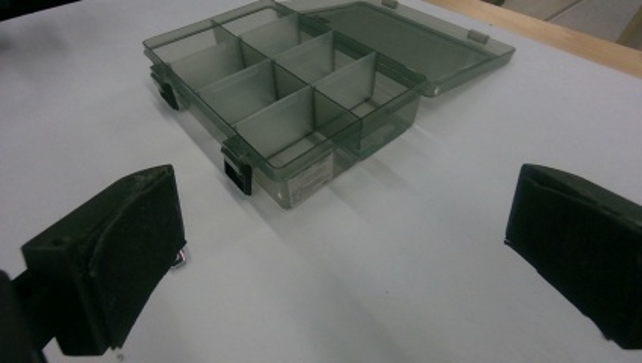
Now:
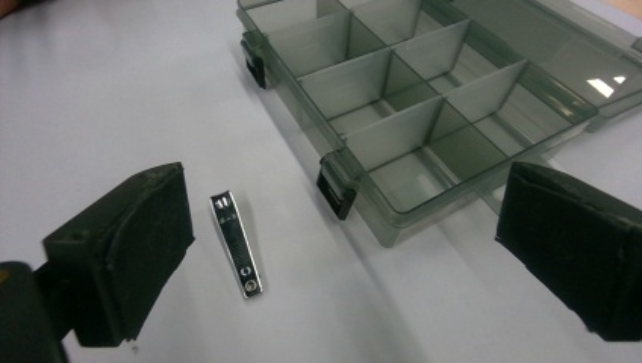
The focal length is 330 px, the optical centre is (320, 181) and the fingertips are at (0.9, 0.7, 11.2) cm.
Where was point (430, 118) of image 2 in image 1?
[309, 106]
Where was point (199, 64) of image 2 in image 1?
[118, 100]
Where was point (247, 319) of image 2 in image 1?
[173, 288]
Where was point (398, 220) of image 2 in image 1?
[281, 175]
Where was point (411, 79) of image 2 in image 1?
[294, 81]
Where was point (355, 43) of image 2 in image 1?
[249, 62]
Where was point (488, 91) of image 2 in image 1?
[353, 80]
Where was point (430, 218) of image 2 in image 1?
[315, 176]
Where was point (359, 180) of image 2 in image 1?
[250, 155]
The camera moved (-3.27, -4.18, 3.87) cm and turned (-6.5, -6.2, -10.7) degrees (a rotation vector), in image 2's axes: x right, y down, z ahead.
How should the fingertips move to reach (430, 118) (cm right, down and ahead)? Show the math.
In image 1: (309, 106)
Lens distortion: small
Without the rotation = (309, 106) rotated by (6.5, 6.2, 10.7) degrees = (363, 68)
Shift in x = 363 - 430 = -67 px
Pixels from centre = 363 - 320 = 43 px
Depth = (focal length × move right - pixels from centre × move ahead) / shift = (330 × (-3.27) - 43 × 3.87) / (-67) = (-1079.1 - 166.41) / (-67) = -1245.51 / (-67) = 18.6 cm
Right of the camera = (x - centre x) × depth / focal length = (430 - 320) × 18.6 / 330 = 6.2 cm
Down from the camera = (y - centre y) × depth / focal length = (118 - 181) × 18.6 / 330 = -3.6 cm
Offset = (right, down, depth) - fingertips = (6.2, -3.6, 18.6) - (0.9, 0.7, 11.2) = (5.3, -4.3, 7.4) cm
Between the fingers? no
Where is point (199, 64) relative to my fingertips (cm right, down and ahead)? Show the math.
In image 1: (118, 100)
Lens distortion: small
Without the rotation = (118, 100) rotated by (6.5, 6.2, 10.7) degrees = (178, 32)
Shift in y = 32 - 64 = -32 px
Pixels from centre = 32 - 181 = -149 px
Depth = (focal length × move down - pixels from centre × move ahead) / shift = (330 × (-4.18) - (-149) × 3.87) / (-32) = (-1379.4 - (-576.63)) / (-32) = -802.77 / (-32) = 25.1 cm
Right of the camera = (x - centre x) × depth / focal length = (199 - 320) × 25.1 / 330 = -9.2 cm
Down from the camera = (y - centre y) × depth / focal length = (64 - 181) × 25.1 / 330 = -8.9 cm
Offset = (right, down, depth) - fingertips = (-9.2, -8.9, 25.1) - (0.9, 0.7, 11.2) = (-10.1, -9.6, 13.9) cm
Between the fingers? no
